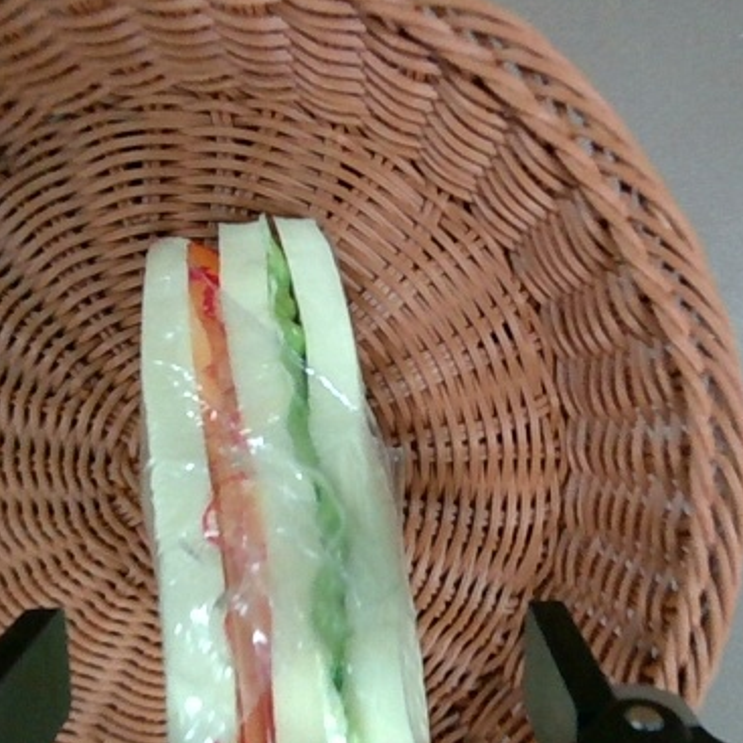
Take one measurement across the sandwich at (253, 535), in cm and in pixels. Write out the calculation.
True span ≈ 5.2 cm
Endpoints: (154, 544), (398, 523)
Span in pixels = √((398 − 154)² + (544 − 523)²) = 245 px
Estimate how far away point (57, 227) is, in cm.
22.5
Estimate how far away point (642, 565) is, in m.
0.210
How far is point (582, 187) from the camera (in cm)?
18.4
